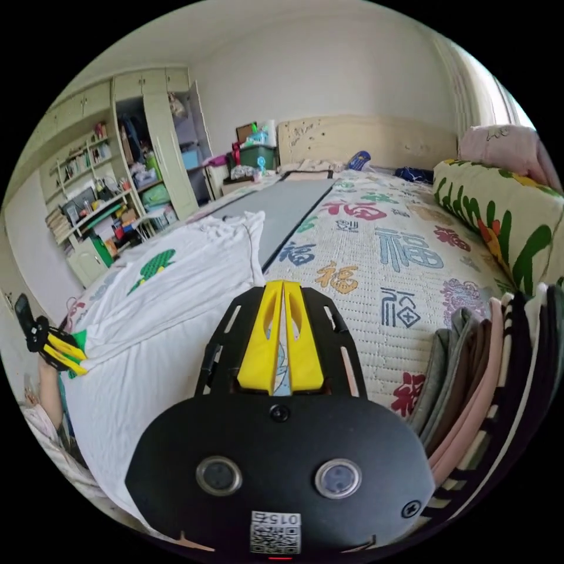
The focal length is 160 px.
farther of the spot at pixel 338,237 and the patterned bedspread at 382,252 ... the spot at pixel 338,237
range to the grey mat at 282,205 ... 76.9 centimeters
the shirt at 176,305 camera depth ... 33.3 centimeters
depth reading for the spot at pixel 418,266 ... 32.9 centimeters
